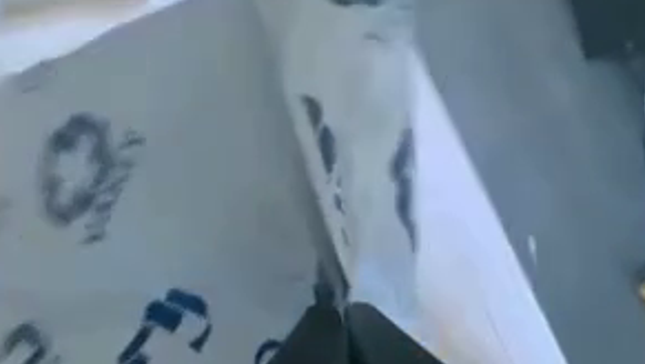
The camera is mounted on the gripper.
| depth to the spot at <641, 236> | 2.97 m. |
| sensor-to-spot at <262, 231> distance | 0.13 m. |
| depth at the spot at <508, 76> | 2.78 m. |
| measured depth of the spot at <635, 236> | 2.94 m. |
| the spot at <579, 38> distance from viewpoint | 3.18 m. |
| depth of the spot at <641, 285> | 2.84 m. |
| estimated 3D distance, the spot at <635, 236> to the spot at <508, 76> | 0.83 m. |
